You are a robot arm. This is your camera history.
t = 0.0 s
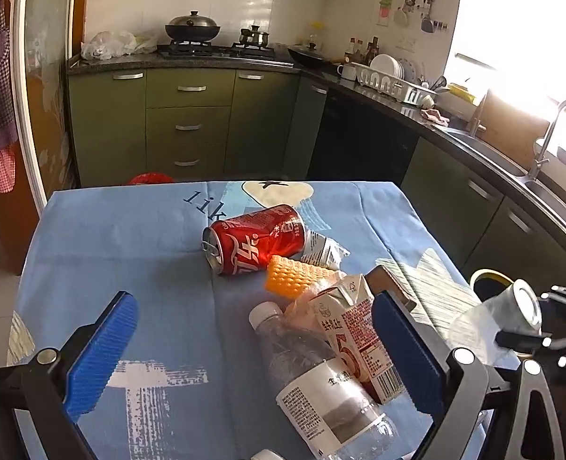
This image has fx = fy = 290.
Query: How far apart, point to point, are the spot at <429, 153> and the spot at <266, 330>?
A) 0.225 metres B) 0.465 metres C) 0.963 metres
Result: C)
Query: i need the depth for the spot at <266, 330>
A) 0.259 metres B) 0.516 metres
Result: A)
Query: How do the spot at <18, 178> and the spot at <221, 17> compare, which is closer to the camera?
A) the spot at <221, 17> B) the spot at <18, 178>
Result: B)
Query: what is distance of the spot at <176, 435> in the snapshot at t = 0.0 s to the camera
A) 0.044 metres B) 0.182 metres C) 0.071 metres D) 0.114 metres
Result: B)
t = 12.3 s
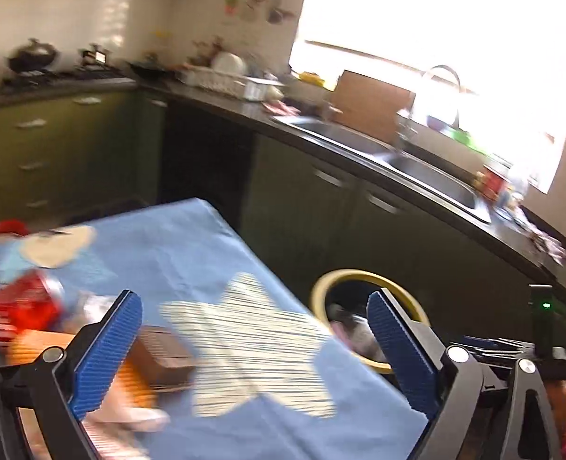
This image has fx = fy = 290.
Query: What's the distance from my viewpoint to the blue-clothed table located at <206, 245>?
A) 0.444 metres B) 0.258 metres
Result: A)
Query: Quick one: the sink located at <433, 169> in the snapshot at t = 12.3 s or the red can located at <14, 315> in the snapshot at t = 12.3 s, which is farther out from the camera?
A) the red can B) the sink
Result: B)
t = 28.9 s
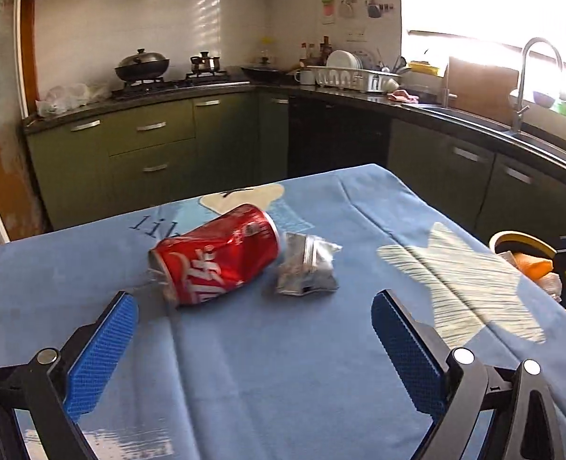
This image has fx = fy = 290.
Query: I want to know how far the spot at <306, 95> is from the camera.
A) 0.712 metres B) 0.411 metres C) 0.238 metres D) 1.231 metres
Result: D)
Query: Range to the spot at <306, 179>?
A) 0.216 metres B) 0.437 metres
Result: B)
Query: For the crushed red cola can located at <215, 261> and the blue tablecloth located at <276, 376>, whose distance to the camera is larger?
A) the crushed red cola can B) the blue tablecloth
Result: A)
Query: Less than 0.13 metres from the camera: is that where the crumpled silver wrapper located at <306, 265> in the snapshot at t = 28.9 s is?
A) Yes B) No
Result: B)
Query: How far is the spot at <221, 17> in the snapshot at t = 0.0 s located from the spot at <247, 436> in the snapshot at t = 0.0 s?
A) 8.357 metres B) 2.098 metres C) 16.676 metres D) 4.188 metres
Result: B)
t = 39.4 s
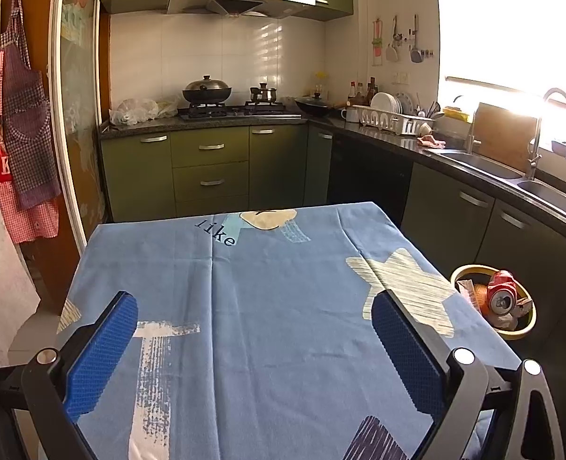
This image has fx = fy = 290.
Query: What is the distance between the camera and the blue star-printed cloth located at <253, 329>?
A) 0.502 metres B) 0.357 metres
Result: B)
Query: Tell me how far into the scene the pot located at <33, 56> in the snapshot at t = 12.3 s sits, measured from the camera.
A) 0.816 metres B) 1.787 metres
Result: A)
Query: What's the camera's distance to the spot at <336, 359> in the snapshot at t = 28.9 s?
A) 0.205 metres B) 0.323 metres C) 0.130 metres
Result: A)
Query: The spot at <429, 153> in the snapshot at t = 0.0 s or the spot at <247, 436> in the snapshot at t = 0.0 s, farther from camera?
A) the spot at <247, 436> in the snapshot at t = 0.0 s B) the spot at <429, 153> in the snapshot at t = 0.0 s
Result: B)
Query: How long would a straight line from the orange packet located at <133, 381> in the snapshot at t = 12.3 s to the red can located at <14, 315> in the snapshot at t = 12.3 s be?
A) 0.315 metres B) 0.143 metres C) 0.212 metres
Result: B)
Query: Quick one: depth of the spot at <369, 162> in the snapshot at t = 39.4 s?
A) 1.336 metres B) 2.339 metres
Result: A)
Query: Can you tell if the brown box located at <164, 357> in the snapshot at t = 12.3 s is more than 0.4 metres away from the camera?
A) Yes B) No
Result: B)
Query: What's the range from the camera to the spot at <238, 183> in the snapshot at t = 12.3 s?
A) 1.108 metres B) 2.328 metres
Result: A)
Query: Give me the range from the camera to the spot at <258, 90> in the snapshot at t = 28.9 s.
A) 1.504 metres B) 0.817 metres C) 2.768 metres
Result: A)
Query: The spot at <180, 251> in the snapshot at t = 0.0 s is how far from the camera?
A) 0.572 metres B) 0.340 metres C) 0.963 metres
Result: B)
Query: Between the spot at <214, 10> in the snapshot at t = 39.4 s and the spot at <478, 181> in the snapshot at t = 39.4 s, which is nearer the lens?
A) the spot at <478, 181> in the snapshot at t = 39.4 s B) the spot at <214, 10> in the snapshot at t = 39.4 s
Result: A)
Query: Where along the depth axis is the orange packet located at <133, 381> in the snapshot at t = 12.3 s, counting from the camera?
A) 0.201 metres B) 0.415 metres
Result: A)
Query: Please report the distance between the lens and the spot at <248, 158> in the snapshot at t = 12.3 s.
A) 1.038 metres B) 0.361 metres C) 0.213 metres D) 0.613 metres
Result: A)
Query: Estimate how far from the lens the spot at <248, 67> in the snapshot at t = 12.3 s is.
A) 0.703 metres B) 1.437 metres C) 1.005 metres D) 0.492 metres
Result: B)
